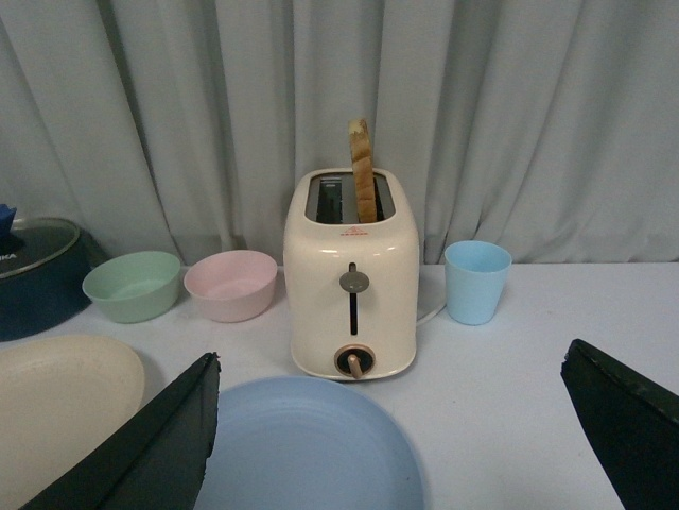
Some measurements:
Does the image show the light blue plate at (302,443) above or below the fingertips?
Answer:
Below
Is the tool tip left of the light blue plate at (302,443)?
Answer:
No
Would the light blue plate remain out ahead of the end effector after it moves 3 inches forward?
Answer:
Yes
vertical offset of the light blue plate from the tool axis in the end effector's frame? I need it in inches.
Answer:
10.2 down
